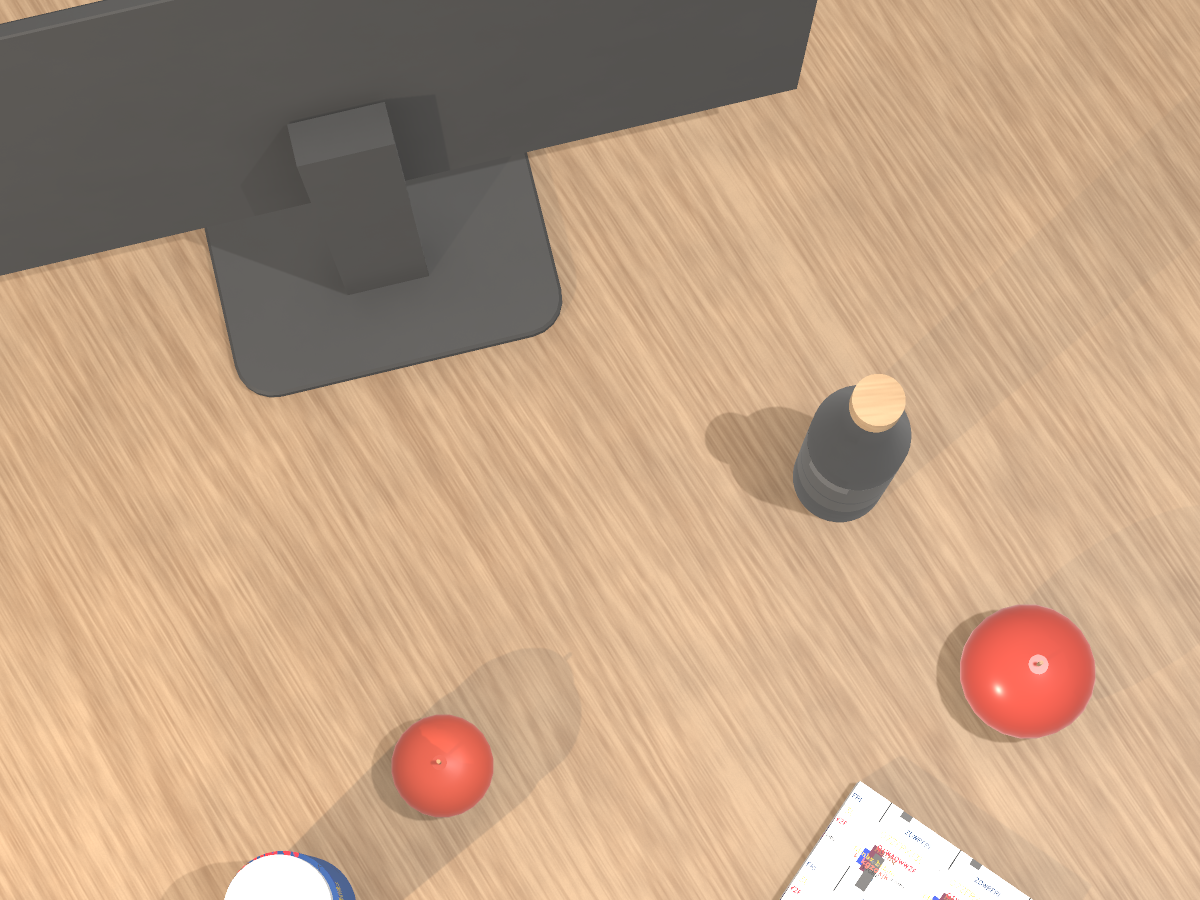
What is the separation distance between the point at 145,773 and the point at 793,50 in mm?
609

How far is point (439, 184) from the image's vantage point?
1593mm

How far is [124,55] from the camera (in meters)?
1.177

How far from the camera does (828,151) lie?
5.275 ft

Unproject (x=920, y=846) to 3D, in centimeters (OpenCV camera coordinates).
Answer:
(20.0, 24.8, 149.8)

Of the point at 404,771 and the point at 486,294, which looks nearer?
the point at 404,771

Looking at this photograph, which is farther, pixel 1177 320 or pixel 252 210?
pixel 1177 320

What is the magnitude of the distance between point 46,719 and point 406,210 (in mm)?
408

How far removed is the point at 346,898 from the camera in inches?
57.08

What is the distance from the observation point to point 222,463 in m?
1.566

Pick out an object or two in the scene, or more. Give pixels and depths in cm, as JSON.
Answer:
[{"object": "bottle", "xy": [853, 449], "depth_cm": 139.3}]

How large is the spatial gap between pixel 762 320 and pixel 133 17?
569 millimetres

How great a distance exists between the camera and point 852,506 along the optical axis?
4.921 ft

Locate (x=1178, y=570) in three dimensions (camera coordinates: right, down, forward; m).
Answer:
(0.374, 0.078, 1.552)

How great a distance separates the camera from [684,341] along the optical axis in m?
1.582

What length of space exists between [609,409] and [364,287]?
0.179m

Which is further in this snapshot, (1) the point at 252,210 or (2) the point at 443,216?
(2) the point at 443,216

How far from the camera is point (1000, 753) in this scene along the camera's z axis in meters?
1.529
